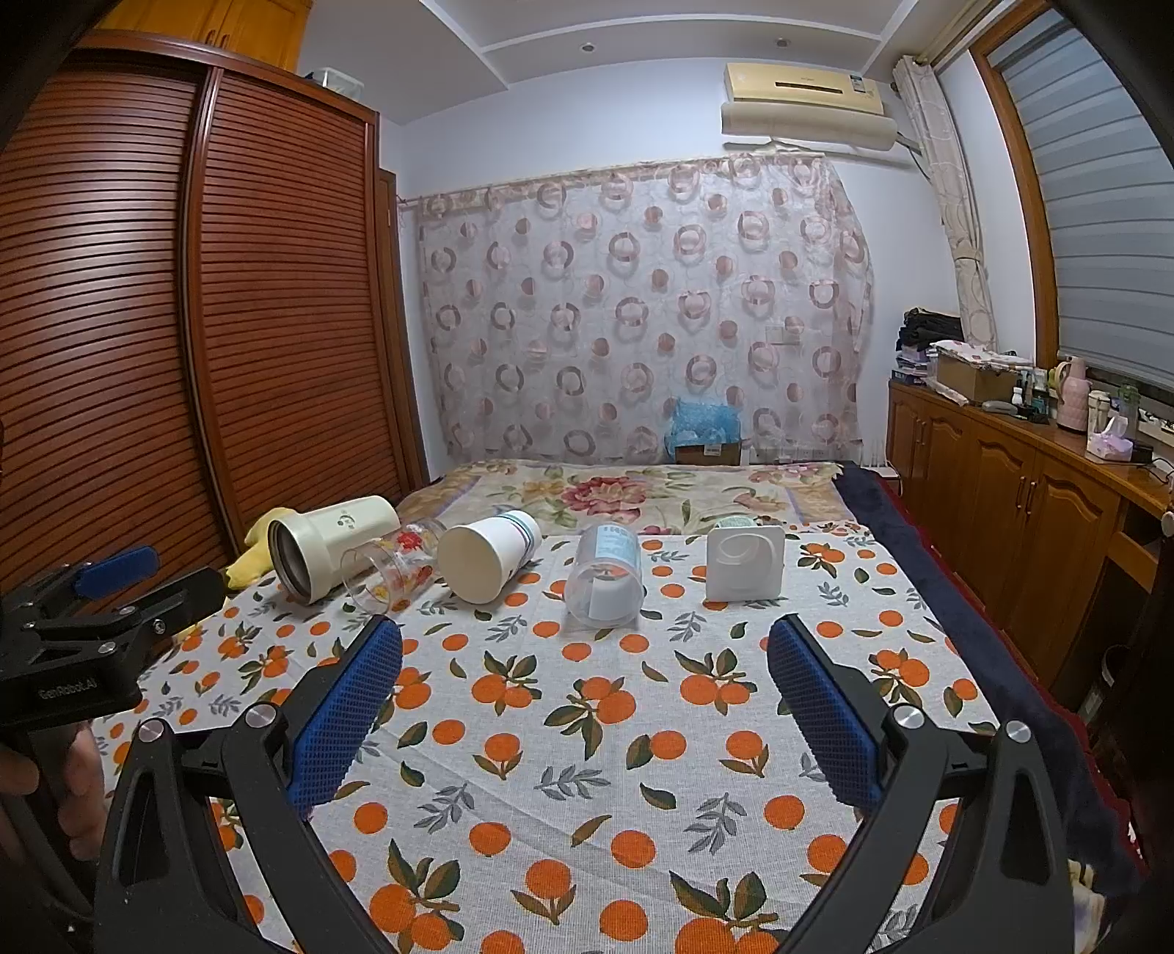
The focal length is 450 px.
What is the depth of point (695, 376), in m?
2.104
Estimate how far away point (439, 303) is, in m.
2.204
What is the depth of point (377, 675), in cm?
9.4
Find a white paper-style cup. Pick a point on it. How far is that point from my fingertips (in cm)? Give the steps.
Where the fingertips would meet: pixel (588, 619), depth: about 12.9 cm
White paper-style cup: pixel (478, 558), depth: about 36.7 cm
Ahead = object depth - fingertip depth = 36.7 - 12.9 = 23.8 cm
Right of the fingertips: about -8.9 cm
Down from the fingertips: about 1.6 cm
Distance = sqrt(ahead^2 + right^2 + down^2) = sqrt(23.8^2 + (-8.9)^2 + 1.6^2) = 25.5 cm
